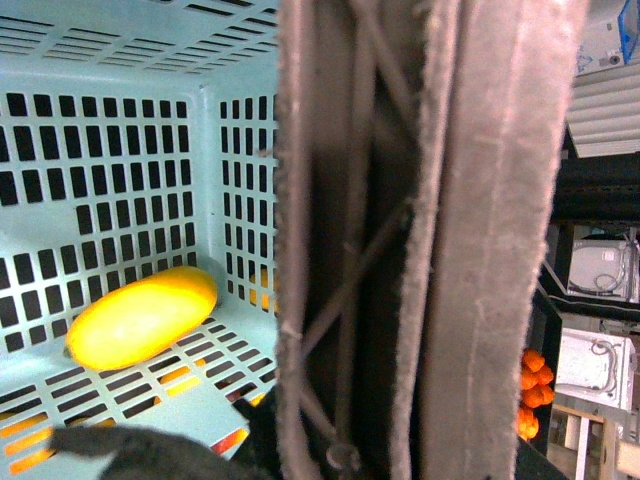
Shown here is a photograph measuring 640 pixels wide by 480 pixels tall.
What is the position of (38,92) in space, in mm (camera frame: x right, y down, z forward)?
(-170, -93, 239)

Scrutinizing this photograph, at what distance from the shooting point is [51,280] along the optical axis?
0.277 metres

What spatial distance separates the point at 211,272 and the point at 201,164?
9.6 centimetres

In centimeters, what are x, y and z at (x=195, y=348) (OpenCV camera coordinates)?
(-9.7, 8.0, 31.0)

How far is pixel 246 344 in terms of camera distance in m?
0.318

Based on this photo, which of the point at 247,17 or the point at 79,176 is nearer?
the point at 247,17

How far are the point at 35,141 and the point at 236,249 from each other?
155mm

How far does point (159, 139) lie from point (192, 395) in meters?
0.189

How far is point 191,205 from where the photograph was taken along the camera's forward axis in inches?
13.25

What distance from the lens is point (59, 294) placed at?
0.928 feet

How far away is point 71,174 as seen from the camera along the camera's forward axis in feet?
0.874

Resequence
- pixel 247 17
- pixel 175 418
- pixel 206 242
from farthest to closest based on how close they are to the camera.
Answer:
pixel 206 242 → pixel 175 418 → pixel 247 17

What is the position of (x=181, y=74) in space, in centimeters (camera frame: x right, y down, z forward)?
(-10.0, -12.4, 28.7)

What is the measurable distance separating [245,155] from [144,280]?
122 millimetres

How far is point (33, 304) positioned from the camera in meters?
0.275

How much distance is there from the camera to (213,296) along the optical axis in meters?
0.331

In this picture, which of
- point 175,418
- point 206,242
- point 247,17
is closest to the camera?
point 247,17

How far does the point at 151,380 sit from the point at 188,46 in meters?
0.216

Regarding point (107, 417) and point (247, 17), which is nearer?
point (247, 17)

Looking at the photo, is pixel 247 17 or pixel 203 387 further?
pixel 203 387

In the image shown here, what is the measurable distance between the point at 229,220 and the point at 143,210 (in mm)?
66

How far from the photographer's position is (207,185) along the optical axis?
0.339m

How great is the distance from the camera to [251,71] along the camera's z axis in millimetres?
269
